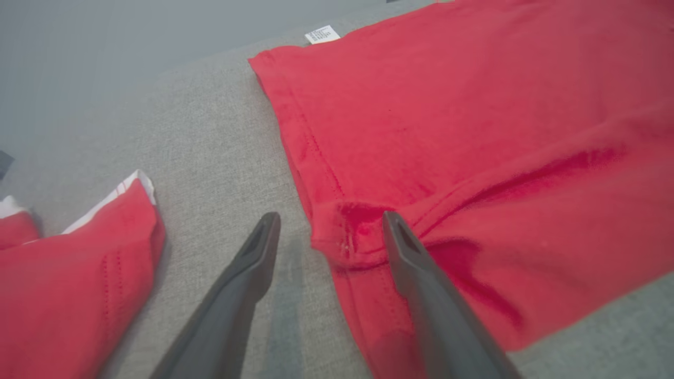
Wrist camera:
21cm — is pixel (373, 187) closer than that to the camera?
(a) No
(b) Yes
(b)
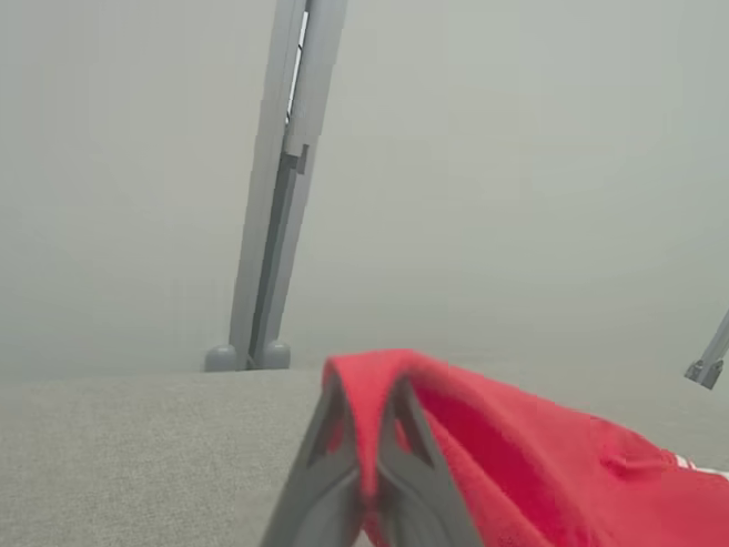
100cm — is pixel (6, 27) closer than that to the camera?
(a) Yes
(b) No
(a)
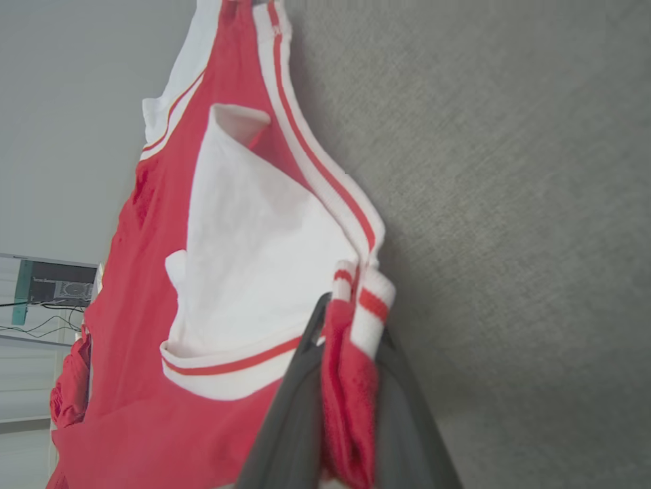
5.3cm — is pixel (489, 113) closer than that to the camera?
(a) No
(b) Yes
(a)
